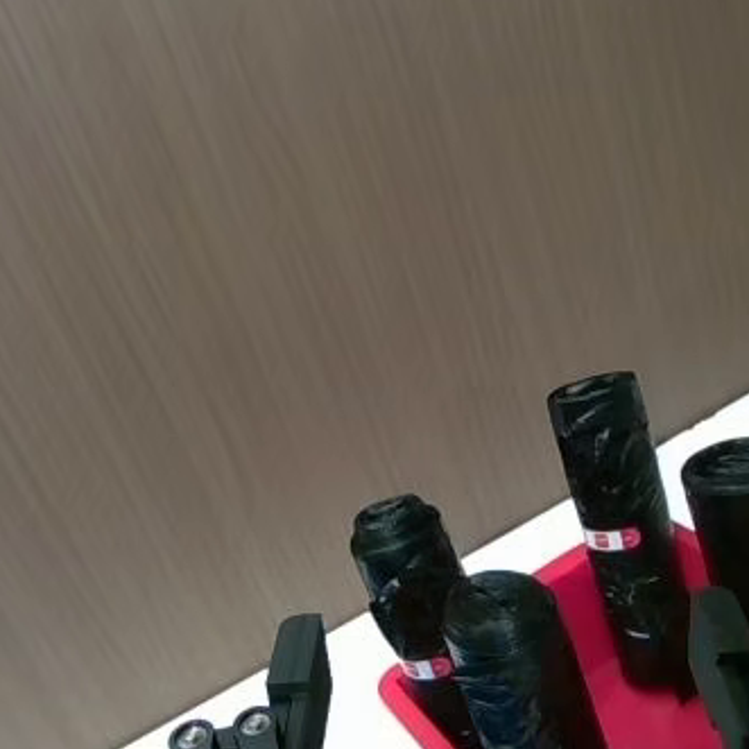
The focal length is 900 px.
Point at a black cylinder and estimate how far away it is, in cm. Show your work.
Position in the image: (517, 668)
Opposite edges: (474, 722), (582, 681)
Span in pixels = √((582 − 474)² + (722 − 681)²) = 116 px
Physical span ≈ 4.0 cm
Distance from the camera = focal length × physical span / span in pixels = 900 × 4.0 / 116 = 31.0 cm
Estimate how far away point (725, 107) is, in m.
0.673
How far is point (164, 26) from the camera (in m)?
0.491
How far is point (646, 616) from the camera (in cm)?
44.6
